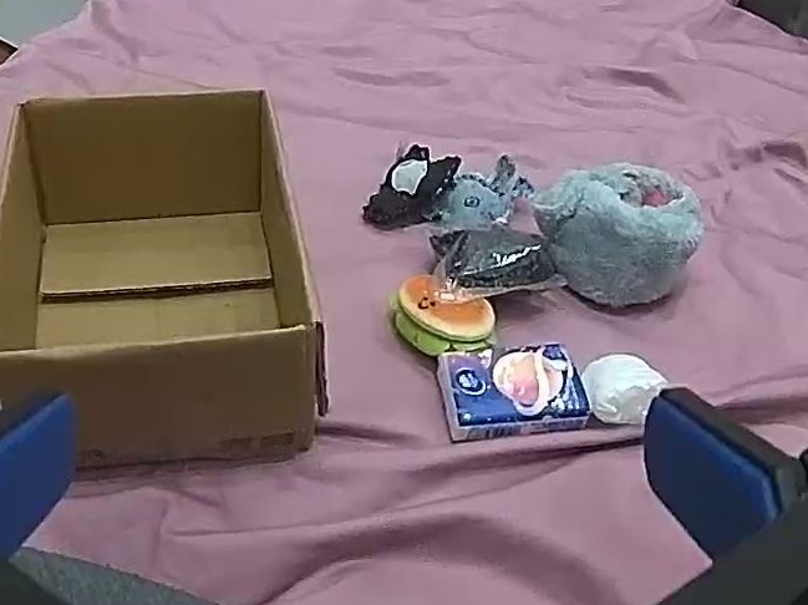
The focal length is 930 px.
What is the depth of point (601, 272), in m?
0.52
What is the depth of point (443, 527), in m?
0.40
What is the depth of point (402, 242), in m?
0.57
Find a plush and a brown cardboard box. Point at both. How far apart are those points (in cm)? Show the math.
Plush: at (625, 230), depth ≈ 50.5 cm
Brown cardboard box: at (148, 276), depth ≈ 53.2 cm
Difference across the image ≈ 27.3 cm
Depth difference = 53.2 - 50.5 = 2.7 cm
Straight-line distance = sqrt(difference across the image^2 + depth difference^2) = sqrt(27.3^2 + 2.7^2) = 27.4 cm
